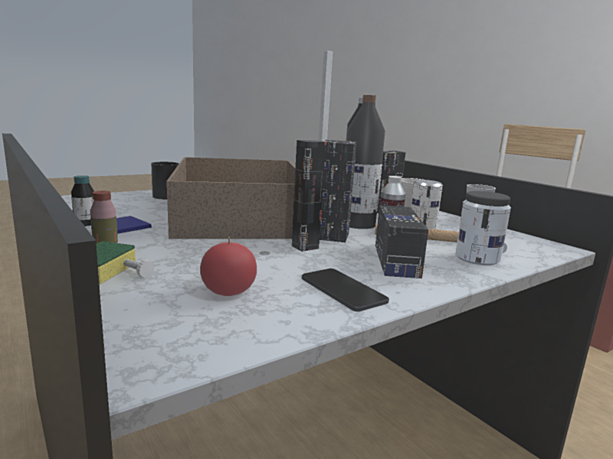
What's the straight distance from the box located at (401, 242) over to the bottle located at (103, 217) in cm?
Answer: Roughly 52.8 cm.
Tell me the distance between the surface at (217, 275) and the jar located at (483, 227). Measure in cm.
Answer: Roughly 51.0 cm.
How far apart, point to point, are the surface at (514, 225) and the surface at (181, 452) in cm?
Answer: Roughly 106.7 cm.
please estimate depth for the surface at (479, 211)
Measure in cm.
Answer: Roughly 83.1 cm.
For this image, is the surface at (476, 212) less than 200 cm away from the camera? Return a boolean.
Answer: True
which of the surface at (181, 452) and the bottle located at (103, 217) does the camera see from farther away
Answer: The surface at (181, 452).
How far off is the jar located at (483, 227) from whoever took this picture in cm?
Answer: Roughly 83.4 cm.
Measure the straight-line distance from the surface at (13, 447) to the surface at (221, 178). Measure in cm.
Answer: Roughly 88.8 cm.
